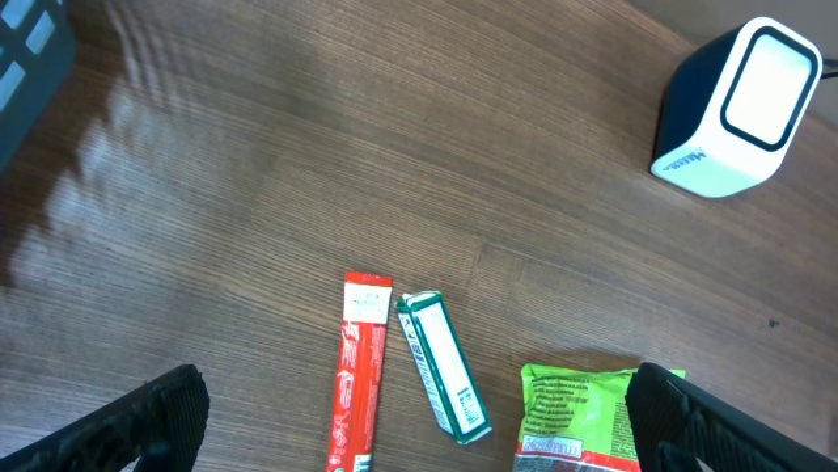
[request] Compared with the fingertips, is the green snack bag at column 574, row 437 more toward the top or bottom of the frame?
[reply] The green snack bag at column 574, row 437 is closer to the bottom edge than the fingertips.
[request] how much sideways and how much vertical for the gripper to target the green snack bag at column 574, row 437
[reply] For the TCP to aim directly at the green snack bag at column 574, row 437, the required in-plane correction is 11.2 cm to the right and 19.1 cm down.
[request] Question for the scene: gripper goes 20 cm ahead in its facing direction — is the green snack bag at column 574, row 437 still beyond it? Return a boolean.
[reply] false
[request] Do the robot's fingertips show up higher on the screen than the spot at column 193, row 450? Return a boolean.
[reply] True.
